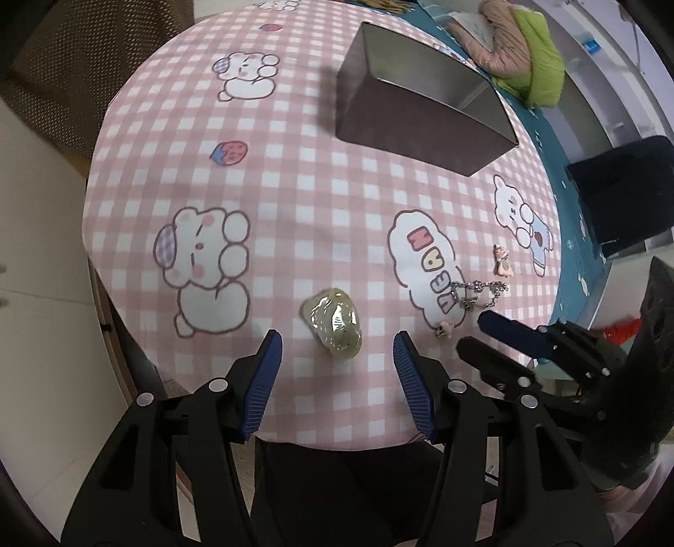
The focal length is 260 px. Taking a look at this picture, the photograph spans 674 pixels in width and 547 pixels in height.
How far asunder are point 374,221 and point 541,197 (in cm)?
28.8

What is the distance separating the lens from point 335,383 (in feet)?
0.49

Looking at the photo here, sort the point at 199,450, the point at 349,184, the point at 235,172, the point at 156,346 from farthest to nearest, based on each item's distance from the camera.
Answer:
the point at 349,184
the point at 235,172
the point at 156,346
the point at 199,450

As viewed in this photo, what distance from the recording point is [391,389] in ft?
0.53

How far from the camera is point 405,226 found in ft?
0.60

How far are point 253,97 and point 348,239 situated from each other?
14.1 centimetres

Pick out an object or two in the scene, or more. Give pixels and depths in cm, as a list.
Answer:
- metal tin [426,114]: 14.5 cm
- round pink checked table [295,219]: 16.1 cm

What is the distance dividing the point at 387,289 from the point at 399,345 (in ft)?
0.21

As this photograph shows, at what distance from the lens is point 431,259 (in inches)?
7.35

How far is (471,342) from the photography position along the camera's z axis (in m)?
0.13

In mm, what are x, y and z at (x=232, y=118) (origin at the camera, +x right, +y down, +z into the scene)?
(-79, -115, 159)

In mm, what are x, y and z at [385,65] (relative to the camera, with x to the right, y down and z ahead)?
(45, -194, 184)

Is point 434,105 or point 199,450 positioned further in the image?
point 434,105

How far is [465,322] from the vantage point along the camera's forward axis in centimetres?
18.8

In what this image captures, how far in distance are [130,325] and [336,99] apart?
0.23 m

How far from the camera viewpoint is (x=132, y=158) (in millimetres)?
131

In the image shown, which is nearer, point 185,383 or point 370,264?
point 185,383

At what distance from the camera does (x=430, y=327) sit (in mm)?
177
